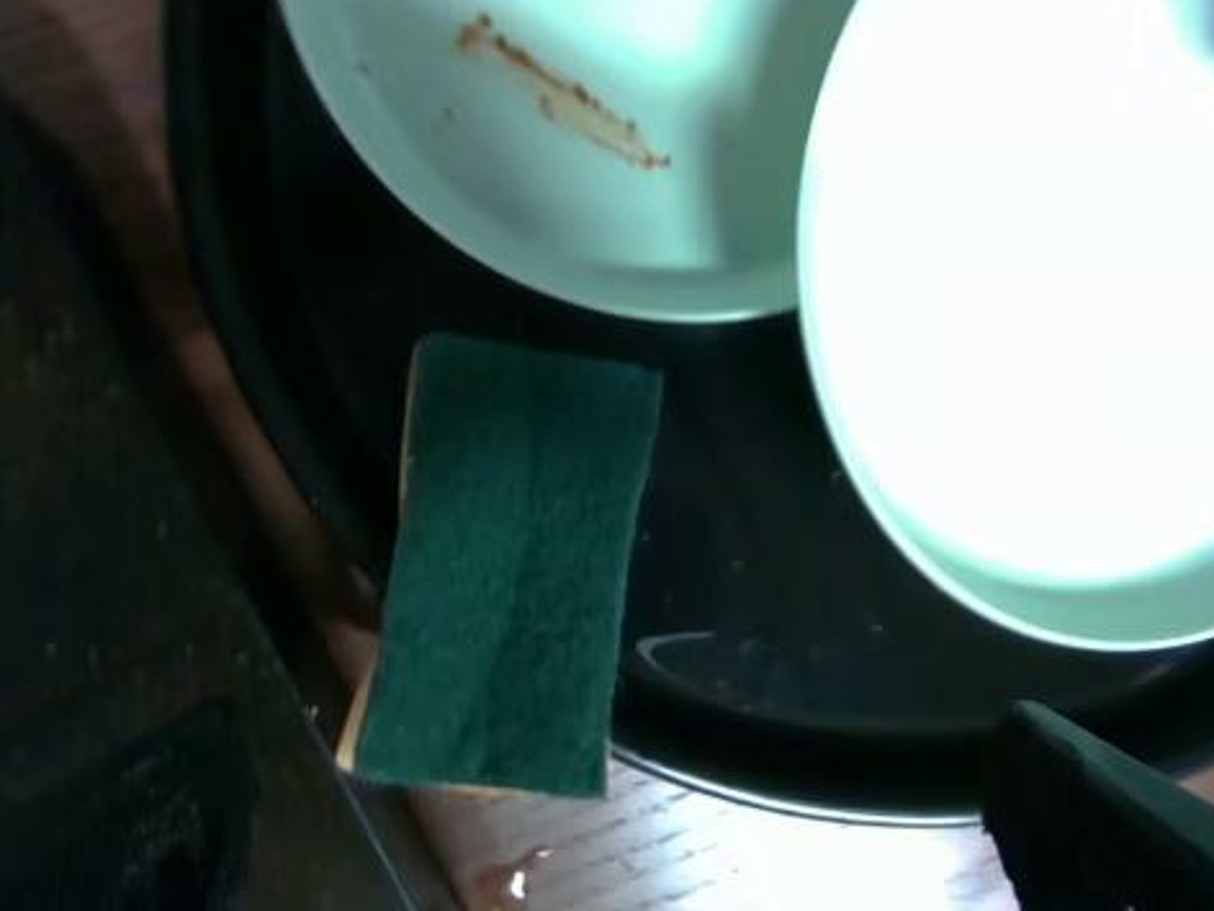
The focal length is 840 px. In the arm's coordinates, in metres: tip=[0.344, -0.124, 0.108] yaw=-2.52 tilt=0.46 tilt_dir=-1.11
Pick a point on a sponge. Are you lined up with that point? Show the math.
Sponge: at (487, 696)
Where the gripper would land: (587, 618)
Gap right in the image ≈ -0.019 m
Gap up in the image ≈ -0.013 m
Image right, in the arm's axes = (cos(yaw), sin(yaw)) = (cos(-2.52), sin(-2.52)) = (-0.813, -0.582)
Image up, in the arm's axes = (-sin(yaw), cos(yaw)) = (0.582, -0.813)
Move = gap right × image right + gap up × image up = -0.019 × (-0.813, -0.582) + (-0.013) × (0.582, -0.813) = (0.008, 0.022) m
Target = tip + move = (0.344, -0.124) + (0.008, 0.022) = (0.352, -0.102) m
Length of the move = √(0.008² + 0.022²) = 0.023 m
Lined up (within 0.02 m)? 0.023 ≥ 0.02, so no
